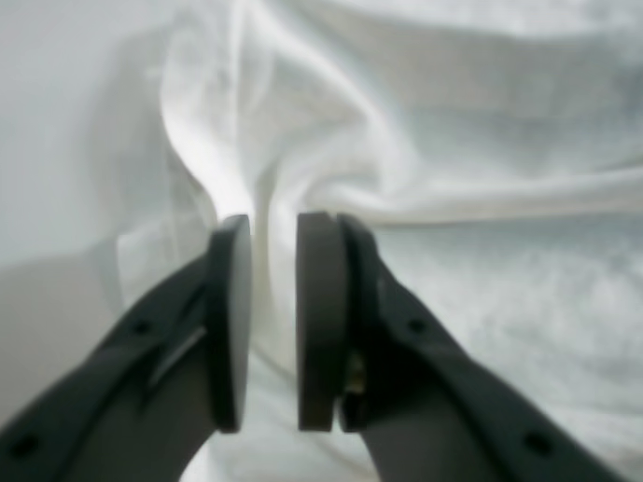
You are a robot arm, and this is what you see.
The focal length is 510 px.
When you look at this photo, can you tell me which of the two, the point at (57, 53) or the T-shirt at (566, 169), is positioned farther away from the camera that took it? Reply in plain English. In terms of distance to the camera, between the point at (57, 53) and the T-shirt at (566, 169) the larger belongs to the point at (57, 53).
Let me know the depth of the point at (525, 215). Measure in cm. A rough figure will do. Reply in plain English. The distance between the lens and the point at (525, 215) is 14cm.
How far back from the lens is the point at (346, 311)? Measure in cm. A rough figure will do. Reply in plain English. The point at (346, 311) sits 9cm from the camera.
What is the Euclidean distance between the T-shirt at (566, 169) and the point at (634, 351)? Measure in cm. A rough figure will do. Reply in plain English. From the T-shirt at (566, 169) to the point at (634, 351) it is 5cm.
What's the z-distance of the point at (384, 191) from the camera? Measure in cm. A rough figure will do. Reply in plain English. In camera coordinates, the point at (384, 191) has a depth of 14cm.
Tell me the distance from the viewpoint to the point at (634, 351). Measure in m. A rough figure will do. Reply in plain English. From where the picture was taken, the point at (634, 351) is about 0.14m away.
